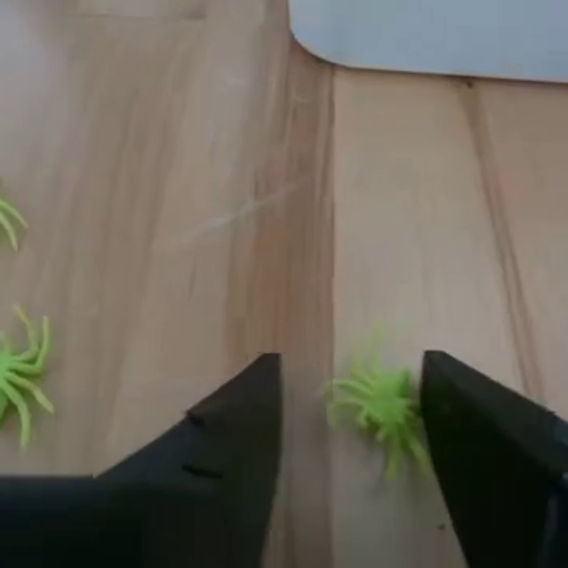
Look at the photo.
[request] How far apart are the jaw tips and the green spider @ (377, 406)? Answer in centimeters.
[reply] 0.9 centimeters from the fingertips.
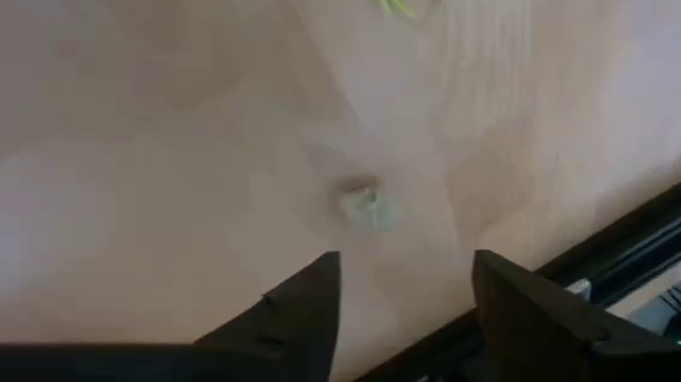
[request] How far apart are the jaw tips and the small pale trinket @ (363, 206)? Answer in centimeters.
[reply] 5.7 centimeters from the fingertips.
